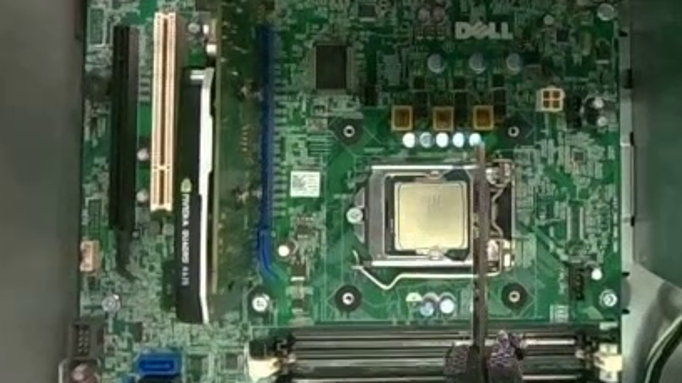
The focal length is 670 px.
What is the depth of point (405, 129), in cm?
29.7
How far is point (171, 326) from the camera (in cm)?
29.5
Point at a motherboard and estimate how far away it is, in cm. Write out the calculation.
Location: (288, 121)
Edge pixels: (83, 183), (619, 210)
Size in pixels = sqrt((619 - 83)^2 + (210 - 183)^2) = 537 px
Real size ≈ 24.4 cm
Depth = focal length * real size / size in pixels = 670 * 24.4 / 537 = 30.4 cm
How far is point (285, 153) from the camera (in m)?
0.301
